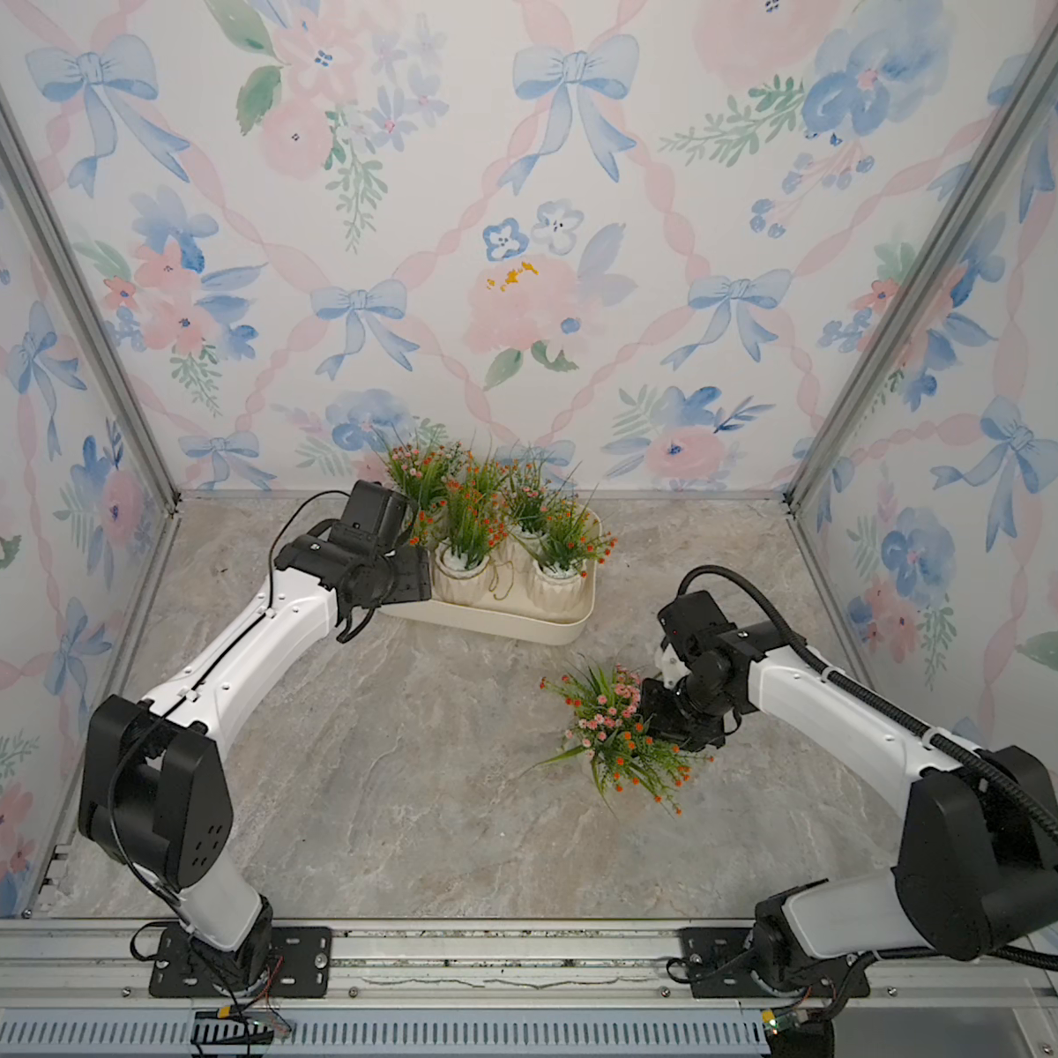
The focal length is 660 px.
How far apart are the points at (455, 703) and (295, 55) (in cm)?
83.6
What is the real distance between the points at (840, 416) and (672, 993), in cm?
91.1
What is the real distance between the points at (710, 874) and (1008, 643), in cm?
45.8
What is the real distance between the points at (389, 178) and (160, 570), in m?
0.719
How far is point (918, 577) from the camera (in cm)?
96.3
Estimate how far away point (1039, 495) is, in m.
0.765
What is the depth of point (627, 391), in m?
1.101
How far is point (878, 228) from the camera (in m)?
0.891
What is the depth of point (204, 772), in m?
0.440
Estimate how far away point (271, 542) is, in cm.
117.0
